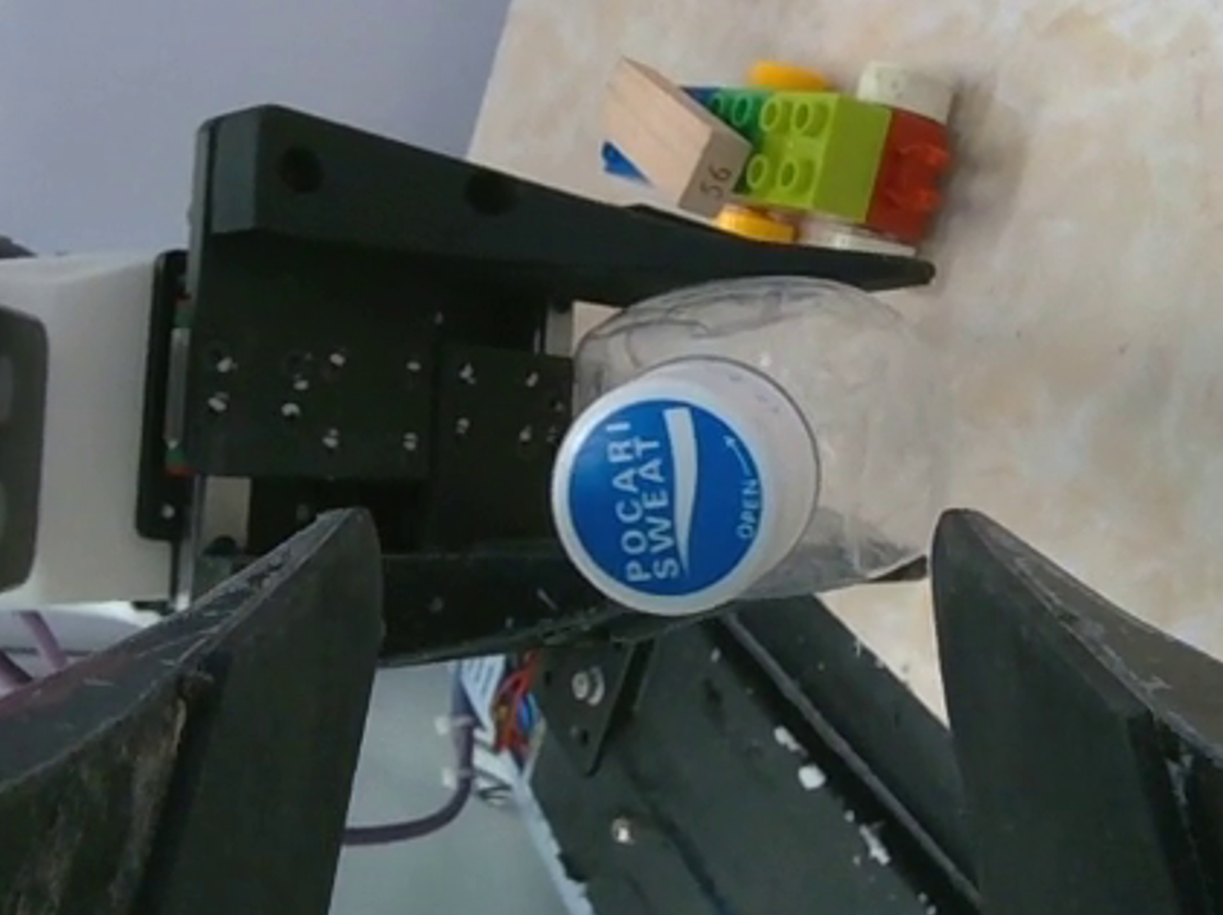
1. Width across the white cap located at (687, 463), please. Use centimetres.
approximately 3.4 centimetres
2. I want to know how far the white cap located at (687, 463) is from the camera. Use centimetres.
approximately 15.2 centimetres
